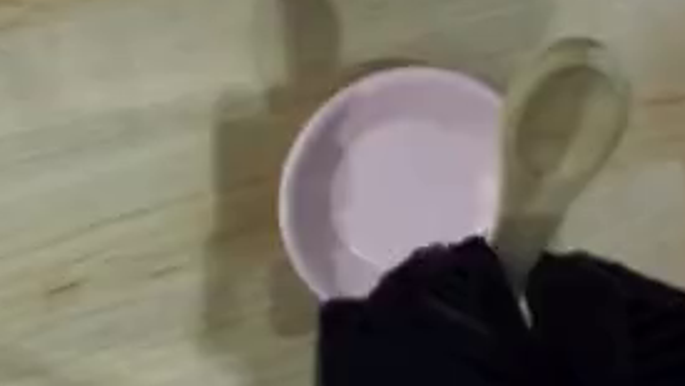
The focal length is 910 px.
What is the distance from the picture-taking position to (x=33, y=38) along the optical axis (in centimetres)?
24.7

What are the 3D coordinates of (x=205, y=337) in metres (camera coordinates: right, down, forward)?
(-0.043, 0.045, 0.281)

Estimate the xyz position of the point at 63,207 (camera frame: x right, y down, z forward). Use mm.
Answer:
(-82, 4, 262)

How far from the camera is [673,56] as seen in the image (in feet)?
0.936

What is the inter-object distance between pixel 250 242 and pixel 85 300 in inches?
2.06

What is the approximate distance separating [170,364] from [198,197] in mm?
55

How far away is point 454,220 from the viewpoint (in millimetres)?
280

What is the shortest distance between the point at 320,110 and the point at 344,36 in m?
0.024

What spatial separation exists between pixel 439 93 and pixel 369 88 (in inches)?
0.83

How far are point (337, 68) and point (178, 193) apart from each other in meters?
0.060

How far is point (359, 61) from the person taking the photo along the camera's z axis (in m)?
0.267

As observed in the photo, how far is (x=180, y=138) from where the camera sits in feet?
0.862

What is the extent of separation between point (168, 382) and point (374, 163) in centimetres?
9.5

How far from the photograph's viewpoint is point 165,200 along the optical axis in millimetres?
267

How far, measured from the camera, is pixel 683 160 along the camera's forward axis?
296 mm

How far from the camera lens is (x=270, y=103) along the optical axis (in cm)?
26.5

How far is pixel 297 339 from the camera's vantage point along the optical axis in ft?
0.940

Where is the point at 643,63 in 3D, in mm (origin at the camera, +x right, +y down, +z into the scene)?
(92, -40, 284)
